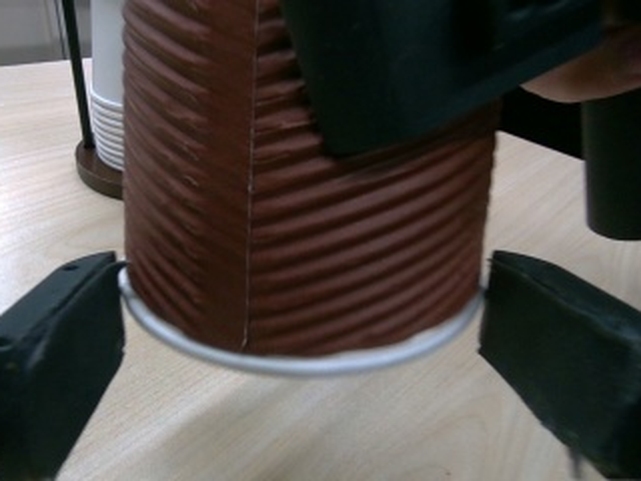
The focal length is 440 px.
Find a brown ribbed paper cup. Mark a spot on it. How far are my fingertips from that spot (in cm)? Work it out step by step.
Where the fingertips would meet: at (305, 269), depth ≈ 11.4 cm
Brown ribbed paper cup: at (305, 251), depth ≈ 6.9 cm
Ahead = object depth - fingertip depth = 6.9 - 11.4 = -4.5 cm
Right of the fingertips ≈ -0.4 cm
Down from the fingertips ≈ -0.6 cm
Distance = √(ahead² + right² + down²) = √((-4.5)² + (-0.4)² + (-0.6)²) = 4.6 cm
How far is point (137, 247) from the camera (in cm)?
8.8
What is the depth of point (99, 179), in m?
0.274
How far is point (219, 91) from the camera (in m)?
0.064
